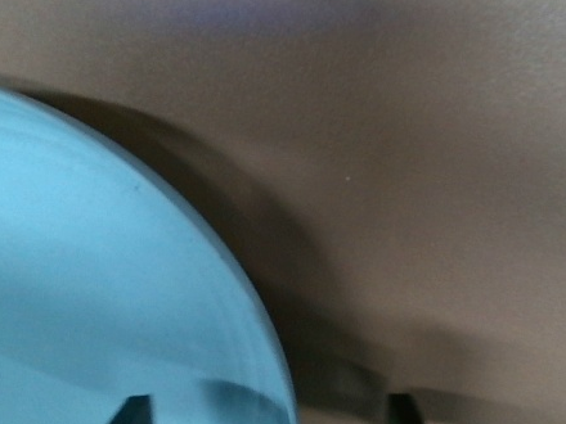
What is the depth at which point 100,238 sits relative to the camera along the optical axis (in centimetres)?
15.4

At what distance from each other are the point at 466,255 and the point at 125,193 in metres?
0.10

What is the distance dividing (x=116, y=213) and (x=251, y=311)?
50 millimetres

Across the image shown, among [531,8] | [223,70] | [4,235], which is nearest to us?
[531,8]

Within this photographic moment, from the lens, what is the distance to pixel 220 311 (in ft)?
0.50

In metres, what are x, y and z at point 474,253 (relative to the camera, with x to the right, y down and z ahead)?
(0.050, 0.011, 0.129)

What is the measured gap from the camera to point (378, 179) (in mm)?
128

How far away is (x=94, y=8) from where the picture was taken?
0.13m

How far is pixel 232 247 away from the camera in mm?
146

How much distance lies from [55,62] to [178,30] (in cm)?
3.8

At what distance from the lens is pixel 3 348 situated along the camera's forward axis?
0.596ft

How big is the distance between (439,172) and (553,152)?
27 millimetres

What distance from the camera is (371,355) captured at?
0.484 feet

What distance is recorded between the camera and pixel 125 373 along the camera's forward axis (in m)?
0.17

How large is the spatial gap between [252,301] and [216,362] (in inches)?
1.38

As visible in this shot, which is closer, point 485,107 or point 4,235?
point 485,107

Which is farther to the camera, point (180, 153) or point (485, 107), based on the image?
point (180, 153)

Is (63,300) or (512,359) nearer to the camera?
(512,359)

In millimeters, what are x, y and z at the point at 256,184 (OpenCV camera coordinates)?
(-7, -7, 137)

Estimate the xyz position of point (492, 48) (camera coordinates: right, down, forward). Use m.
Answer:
(0.047, -0.037, 0.111)

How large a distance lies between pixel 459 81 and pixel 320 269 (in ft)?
0.20

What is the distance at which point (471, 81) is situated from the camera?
11.4 cm

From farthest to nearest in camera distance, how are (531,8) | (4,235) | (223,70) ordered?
(4,235), (223,70), (531,8)
